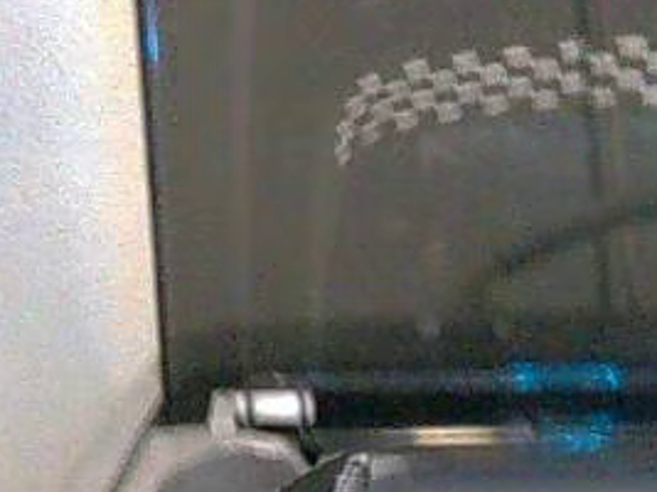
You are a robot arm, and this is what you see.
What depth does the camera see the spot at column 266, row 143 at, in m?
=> 0.433 metres
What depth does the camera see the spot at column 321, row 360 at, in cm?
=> 45.1 centimetres
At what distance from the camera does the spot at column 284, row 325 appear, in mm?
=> 450 millimetres
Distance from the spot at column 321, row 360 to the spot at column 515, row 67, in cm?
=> 15.2 centimetres
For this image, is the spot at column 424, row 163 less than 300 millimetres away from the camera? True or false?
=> false
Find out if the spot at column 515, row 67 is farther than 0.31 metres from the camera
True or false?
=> true
